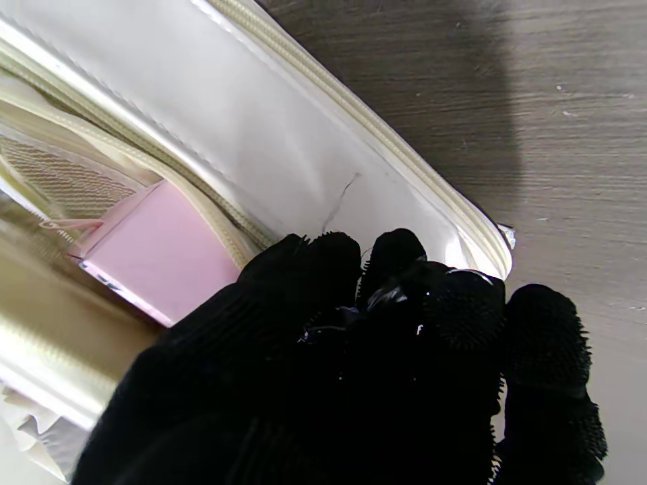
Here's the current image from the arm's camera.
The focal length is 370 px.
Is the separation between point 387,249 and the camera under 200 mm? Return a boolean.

true

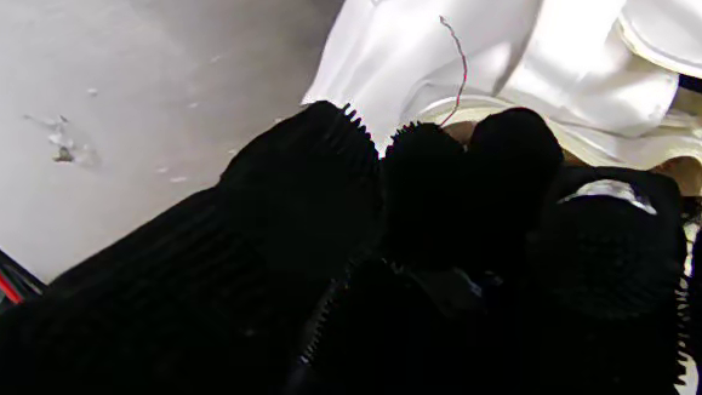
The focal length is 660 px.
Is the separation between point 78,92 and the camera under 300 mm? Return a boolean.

false

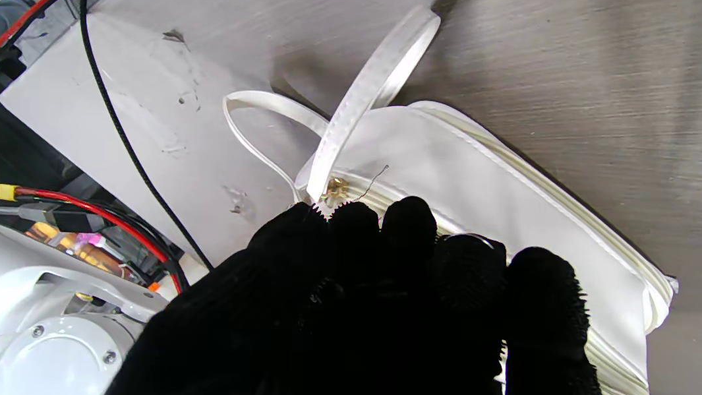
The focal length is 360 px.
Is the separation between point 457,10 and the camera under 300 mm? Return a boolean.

true

